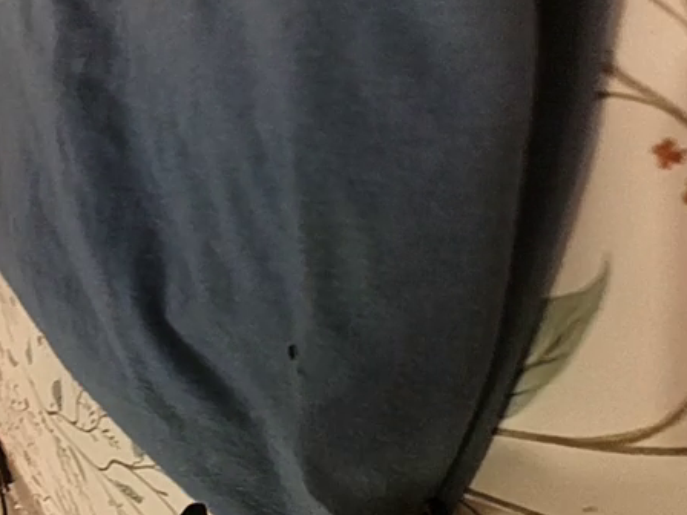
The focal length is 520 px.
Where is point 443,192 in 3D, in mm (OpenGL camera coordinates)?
(14, 9, -74)

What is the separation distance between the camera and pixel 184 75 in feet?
0.347

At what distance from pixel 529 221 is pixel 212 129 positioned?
0.065m

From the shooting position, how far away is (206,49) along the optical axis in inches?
3.91

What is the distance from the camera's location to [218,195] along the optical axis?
0.106 metres

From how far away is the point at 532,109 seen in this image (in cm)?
7.0

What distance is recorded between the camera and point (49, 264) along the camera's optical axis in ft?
0.549

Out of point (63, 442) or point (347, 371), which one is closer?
point (347, 371)

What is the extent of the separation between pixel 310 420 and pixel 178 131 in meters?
0.068

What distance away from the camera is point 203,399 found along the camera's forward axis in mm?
119

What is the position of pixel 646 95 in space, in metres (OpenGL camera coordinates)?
(0.040, 0.021, -0.059)

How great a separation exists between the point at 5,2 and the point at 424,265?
7.90 inches

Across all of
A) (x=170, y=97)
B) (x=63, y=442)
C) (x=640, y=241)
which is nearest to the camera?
(x=640, y=241)

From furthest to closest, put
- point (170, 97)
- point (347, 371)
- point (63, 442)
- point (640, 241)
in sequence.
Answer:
point (63, 442) → point (170, 97) → point (347, 371) → point (640, 241)

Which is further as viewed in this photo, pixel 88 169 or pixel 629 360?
pixel 88 169

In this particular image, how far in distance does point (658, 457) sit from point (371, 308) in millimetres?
52

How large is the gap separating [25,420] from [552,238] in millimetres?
387

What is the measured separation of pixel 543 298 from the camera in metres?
0.074

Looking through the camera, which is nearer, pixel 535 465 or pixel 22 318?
pixel 535 465

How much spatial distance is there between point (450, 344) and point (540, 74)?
4.3 centimetres

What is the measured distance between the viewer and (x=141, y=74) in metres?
0.117

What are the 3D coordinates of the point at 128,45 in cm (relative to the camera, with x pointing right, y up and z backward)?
(-5.5, 5.5, -11.9)

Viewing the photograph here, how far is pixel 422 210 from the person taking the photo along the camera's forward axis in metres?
0.077
